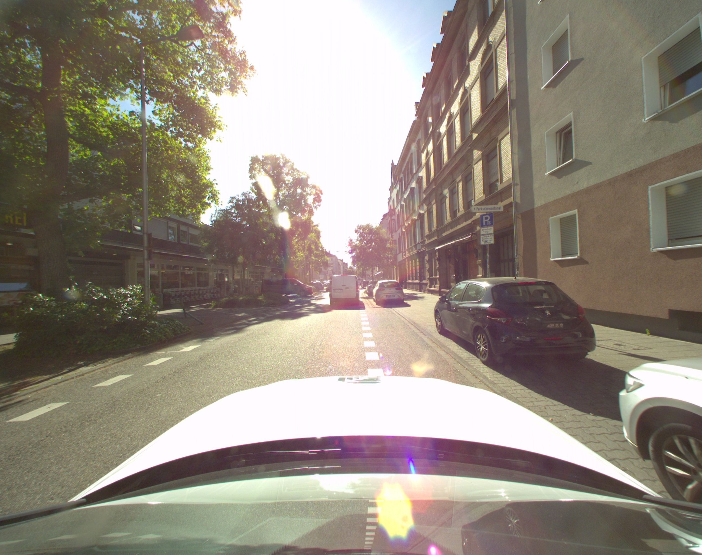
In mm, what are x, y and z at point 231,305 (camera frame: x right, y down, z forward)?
(-8102, 1877, 17145)

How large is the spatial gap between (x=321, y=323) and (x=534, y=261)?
7.92m

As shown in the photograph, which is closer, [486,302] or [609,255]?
[486,302]

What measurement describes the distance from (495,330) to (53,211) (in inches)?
415

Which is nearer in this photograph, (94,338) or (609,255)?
(94,338)

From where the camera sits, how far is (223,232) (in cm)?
1705

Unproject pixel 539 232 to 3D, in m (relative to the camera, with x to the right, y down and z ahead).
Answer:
(6.40, -1.48, 9.13)

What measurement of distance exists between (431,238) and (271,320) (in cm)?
1597

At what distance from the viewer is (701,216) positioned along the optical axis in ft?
17.0

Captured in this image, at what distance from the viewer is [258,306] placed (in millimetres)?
16965

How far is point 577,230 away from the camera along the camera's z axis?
766 cm

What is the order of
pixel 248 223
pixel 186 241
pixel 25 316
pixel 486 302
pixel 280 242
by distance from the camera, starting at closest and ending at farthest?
pixel 486 302 → pixel 25 316 → pixel 248 223 → pixel 186 241 → pixel 280 242

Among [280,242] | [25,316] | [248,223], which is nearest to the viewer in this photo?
[25,316]

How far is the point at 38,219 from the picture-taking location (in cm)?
689

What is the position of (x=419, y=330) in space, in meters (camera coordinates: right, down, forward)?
(1.87, 1.57, 7.72)

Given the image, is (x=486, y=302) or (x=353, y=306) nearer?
(x=486, y=302)

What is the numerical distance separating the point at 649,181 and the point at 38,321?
1402 cm

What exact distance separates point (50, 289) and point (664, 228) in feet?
49.6

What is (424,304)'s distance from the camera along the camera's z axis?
1487 centimetres

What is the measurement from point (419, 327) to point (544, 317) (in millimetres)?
4090

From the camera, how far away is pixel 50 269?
281 inches

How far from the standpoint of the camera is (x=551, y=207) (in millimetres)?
8571

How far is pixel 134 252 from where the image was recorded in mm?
15784
